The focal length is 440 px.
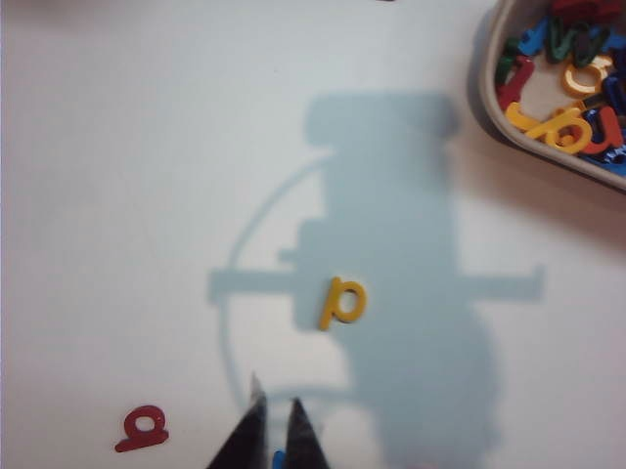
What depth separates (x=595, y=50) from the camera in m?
0.24

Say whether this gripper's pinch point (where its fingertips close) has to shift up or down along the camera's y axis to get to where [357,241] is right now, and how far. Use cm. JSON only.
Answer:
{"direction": "up", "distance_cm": 3.2}

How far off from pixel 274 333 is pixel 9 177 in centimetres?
19.2

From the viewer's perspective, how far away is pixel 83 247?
0.28 m

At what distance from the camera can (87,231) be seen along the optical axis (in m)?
0.28

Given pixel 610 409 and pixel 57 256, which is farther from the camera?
pixel 57 256

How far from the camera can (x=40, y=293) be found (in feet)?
0.91

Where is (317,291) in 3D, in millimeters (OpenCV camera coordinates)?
(-1, 35, 266)

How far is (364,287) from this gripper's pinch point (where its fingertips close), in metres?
0.17

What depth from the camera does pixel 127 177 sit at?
0.27 metres

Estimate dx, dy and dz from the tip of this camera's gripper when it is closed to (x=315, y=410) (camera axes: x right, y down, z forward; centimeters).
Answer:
(0.7, 6.9, 16.9)

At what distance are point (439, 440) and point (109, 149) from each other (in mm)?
263

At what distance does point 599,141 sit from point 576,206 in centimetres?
3.8

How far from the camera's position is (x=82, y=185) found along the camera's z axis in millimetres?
275

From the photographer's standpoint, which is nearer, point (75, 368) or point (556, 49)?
point (556, 49)

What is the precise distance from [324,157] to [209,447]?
0.19 m

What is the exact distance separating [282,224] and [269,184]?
0.03m

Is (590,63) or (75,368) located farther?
(75,368)

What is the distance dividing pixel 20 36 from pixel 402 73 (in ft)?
0.79

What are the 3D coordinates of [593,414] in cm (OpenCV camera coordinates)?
(15.7, 10.4, 25.4)

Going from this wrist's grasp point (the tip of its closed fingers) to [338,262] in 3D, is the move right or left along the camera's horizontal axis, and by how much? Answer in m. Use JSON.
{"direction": "right", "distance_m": 0.021}

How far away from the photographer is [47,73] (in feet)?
0.91

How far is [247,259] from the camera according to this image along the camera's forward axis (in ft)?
0.88

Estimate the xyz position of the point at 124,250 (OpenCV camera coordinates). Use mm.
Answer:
(-119, 11, 273)

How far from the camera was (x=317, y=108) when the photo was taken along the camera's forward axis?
0.27 m
